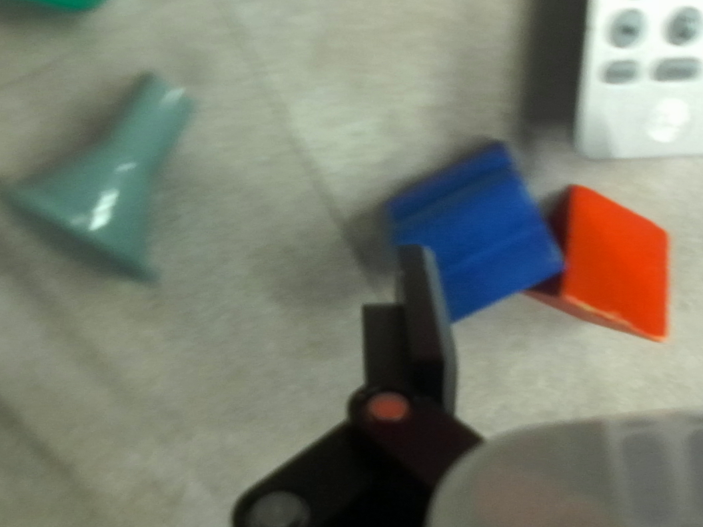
Looking at this photo, what's the depth of the blue block at pixel (478, 231)? Answer in inches. Leave out the unit. Answer: 7.8
The blue block at pixel (478, 231) to the red block at pixel (616, 265), how far? Answer in inches. Leave out the unit. Answer: 1.9
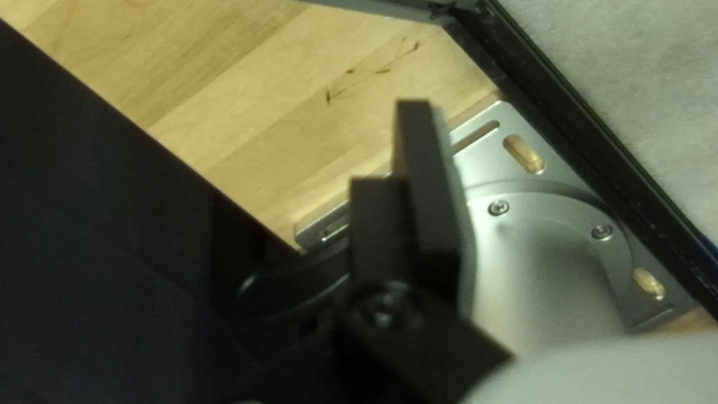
Looking at this photo, what's the depth of point (2, 231)? Answer in inches. Leave out the unit. Answer: 17.9
Point (538, 228) to point (319, 317), how far? Answer in inches. Leave out the unit. Answer: 4.4
